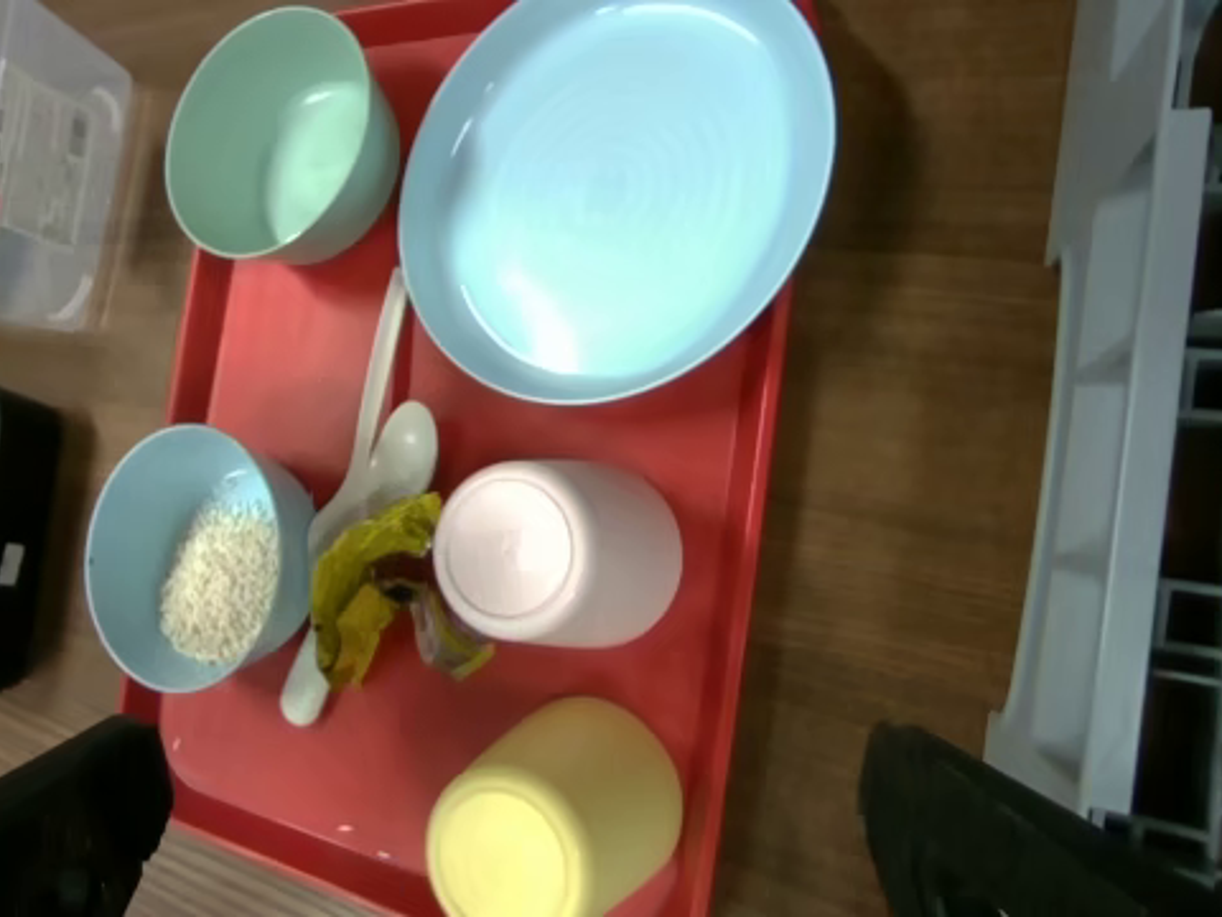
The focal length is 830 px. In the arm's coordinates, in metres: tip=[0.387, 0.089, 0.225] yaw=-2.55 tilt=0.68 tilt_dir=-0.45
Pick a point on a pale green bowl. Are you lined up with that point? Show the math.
Pale green bowl: pixel (281, 151)
Where the gripper would land if lowered vertically: (748, 634)
Offset right in the picture: about -0.229 m
Offset up in the picture: about 0.238 m
Picture right, in the arm's axes = (cos(yaw), sin(yaw)) = (cos(-2.55), sin(-2.55)) = (-0.830, -0.558)
Picture up, in the arm's axes = (-sin(yaw), cos(yaw)) = (0.558, -0.830)
Move = offset right * picture right + offset up * picture up = -0.229 * (-0.830, -0.558) + 0.238 * (0.558, -0.830) = (0.323, -0.070) m
Target = tip + move = (0.387, 0.089) + (0.323, -0.070) = (0.710, 0.019) m
Length of the move = sqrt(0.323^2 + (-0.070)^2) = 0.330 m
Lined up (within 0.02 m)? 0.330 >= 0.02, so no
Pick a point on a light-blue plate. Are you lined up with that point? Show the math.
Light-blue plate: pixel (619, 161)
Where the gripper would land if lowered vertically: (748, 634)
Offset right in the picture: about -0.046 m
Offset up in the picture: about 0.193 m
Picture right, in the arm's axes = (cos(yaw), sin(yaw)) = (cos(-2.55), sin(-2.55)) = (-0.830, -0.558)
Picture up, in the arm's axes = (-sin(yaw), cos(yaw)) = (0.558, -0.830)
Move = offset right * picture right + offset up * picture up = -0.046 * (-0.830, -0.558) + 0.193 * (0.558, -0.830) = (0.146, -0.135) m
Target = tip + move = (0.387, 0.089) + (0.146, -0.135) = (0.533, -0.046) m
Length of the move = sqrt(0.146^2 + (-0.135)^2) = 0.199 m
Lined up (within 0.02 m)? 0.199 >= 0.02, so no
